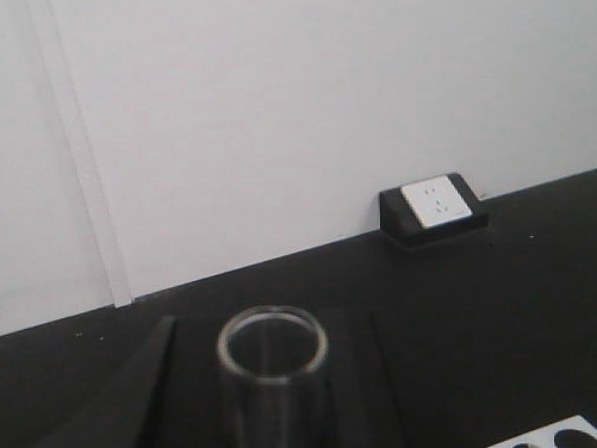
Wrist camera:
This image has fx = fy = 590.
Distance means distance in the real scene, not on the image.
**Question:** how far away is the spot at pixel 174,390 from the spot at pixel 366,156
**Answer:** 85.3 cm.

**Question:** Under 3 cm from the camera, the spot at pixel 109,440? Reply YES or NO.
**Answer:** NO.

**Question:** What's the straight distance from the spot at pixel 109,440 over to the spot at pixel 490,389?
**Answer:** 60.7 cm.

**Question:** From the camera's viewpoint, is the spot at pixel 69,142 closer in than the spot at pixel 174,390? Reply YES or NO.
**Answer:** NO.

**Question:** Give me the depth of the spot at pixel 190,353.
**Answer:** 10.8 cm.

**Question:** Pick the farther one: the spot at pixel 141,254 or the spot at pixel 490,389.
**Answer:** The spot at pixel 141,254.

**Question:** Give me the range from the camera to the spot at pixel 366,156.
**Answer:** 93.1 cm.

